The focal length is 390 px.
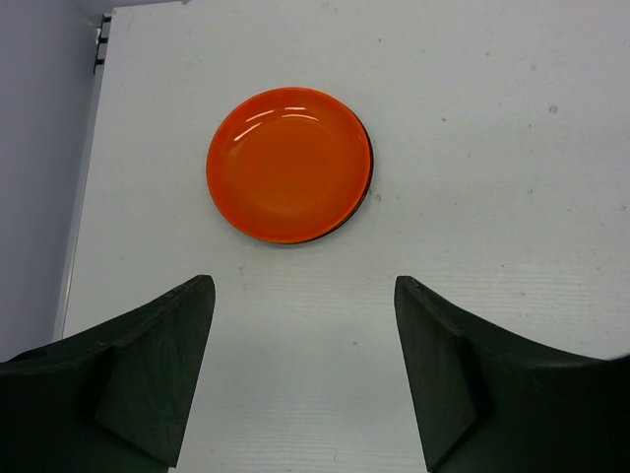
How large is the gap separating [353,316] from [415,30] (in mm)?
291

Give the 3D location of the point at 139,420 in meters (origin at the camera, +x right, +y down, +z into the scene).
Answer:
(-0.042, 0.042, 0.089)

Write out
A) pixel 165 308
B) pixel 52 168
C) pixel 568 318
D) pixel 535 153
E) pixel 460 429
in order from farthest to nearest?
pixel 52 168, pixel 535 153, pixel 568 318, pixel 165 308, pixel 460 429

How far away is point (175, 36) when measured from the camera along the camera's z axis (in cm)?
42.7

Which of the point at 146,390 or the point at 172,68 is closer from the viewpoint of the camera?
the point at 146,390

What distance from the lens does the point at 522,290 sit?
31.9 centimetres

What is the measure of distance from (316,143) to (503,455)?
32.3 cm

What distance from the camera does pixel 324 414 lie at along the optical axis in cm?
32.1

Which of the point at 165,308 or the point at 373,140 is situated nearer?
the point at 165,308

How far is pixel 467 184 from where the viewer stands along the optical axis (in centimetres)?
34.4

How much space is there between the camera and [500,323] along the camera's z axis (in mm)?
316

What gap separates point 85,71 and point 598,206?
558mm

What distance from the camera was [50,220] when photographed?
0.404m

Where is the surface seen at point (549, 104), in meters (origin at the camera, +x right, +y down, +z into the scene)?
(0.213, -0.125, 0.349)

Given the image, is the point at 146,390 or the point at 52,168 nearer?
the point at 146,390

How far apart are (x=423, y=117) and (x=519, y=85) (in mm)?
93

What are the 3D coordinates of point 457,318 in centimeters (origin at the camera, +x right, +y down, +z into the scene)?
(3.5, 1.9, 9.7)

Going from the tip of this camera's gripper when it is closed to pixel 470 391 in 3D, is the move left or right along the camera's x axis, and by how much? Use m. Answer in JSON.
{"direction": "right", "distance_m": 0.036}

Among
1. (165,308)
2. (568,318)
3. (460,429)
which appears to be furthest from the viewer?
(568,318)

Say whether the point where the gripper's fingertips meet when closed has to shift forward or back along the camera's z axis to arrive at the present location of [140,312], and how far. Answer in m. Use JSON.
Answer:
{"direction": "back", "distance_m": 0.046}

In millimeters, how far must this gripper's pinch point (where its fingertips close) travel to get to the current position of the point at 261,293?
209

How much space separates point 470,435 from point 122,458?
0.074 m

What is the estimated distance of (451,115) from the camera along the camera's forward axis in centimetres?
36.0

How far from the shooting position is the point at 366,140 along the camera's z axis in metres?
0.345

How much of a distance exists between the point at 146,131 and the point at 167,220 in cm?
10.5

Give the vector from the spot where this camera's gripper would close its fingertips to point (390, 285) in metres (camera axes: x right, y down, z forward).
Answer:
(0.069, 0.022, 0.186)

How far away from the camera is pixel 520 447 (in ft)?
0.206
